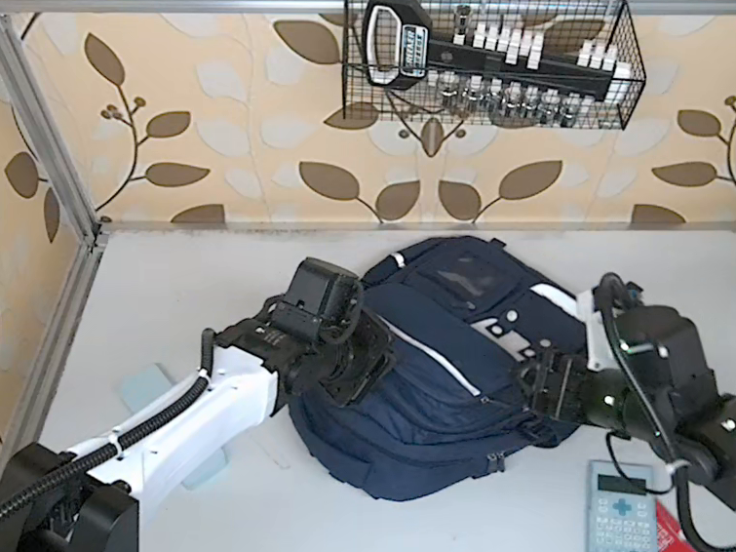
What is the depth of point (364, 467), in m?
0.860
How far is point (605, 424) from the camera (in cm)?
68.5
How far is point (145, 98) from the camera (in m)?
1.085
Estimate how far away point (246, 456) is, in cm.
96.1
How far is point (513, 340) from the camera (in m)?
0.987
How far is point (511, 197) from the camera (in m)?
1.229
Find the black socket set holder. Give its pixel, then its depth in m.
(401, 46), 0.876 m
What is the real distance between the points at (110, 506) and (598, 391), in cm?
44.6
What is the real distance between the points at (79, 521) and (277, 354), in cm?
20.6
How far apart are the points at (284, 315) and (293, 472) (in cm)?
33.4
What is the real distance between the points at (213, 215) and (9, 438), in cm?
47.5
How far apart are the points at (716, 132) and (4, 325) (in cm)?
110.3
